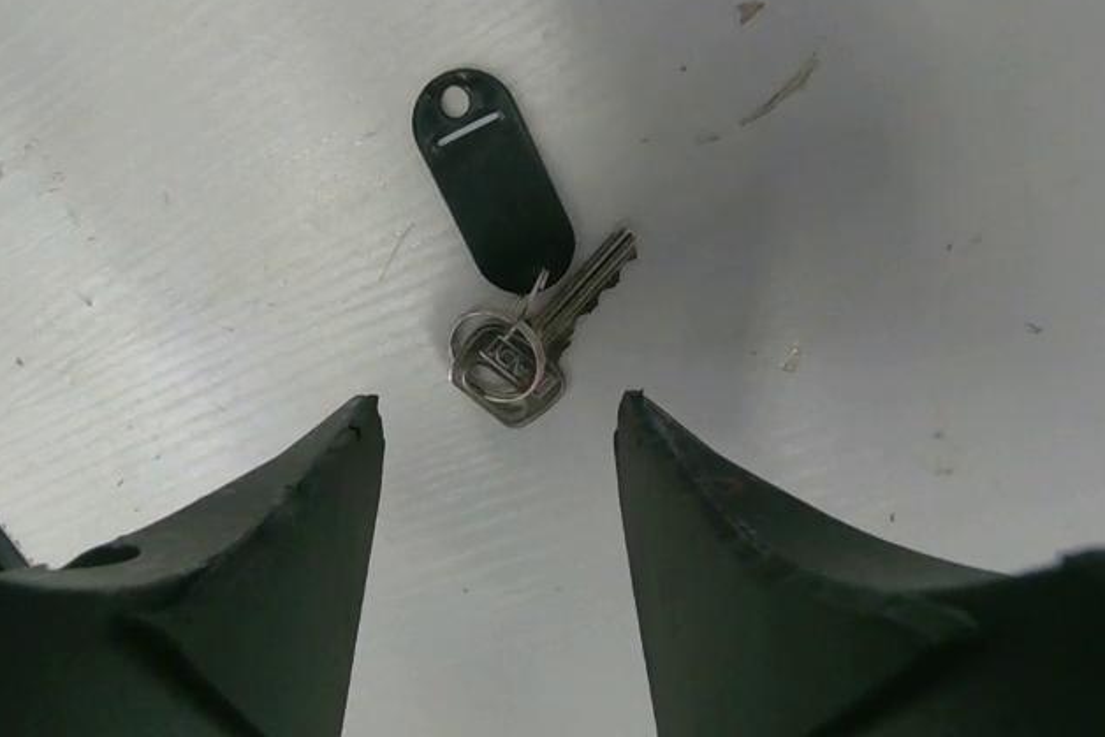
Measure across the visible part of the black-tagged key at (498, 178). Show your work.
Real size ≈ 2.2 cm
Edge pixels: (446, 204), (539, 158)
Size in the image = √((539 - 446)² + (204 - 158)²) = 104 px
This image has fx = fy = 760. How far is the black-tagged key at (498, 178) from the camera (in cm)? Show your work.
Distance from the camera = focal length · real size / size in the image = 760 · 2.2 / 104 = 16.1 cm
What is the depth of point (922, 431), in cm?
16.2
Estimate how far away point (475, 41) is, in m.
0.15
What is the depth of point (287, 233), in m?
0.17
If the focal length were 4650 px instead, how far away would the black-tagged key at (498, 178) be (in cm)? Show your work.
Distance from the camera = focal length · real size / size in the image = 4650 · 2.2 / 104 = 98.4 cm
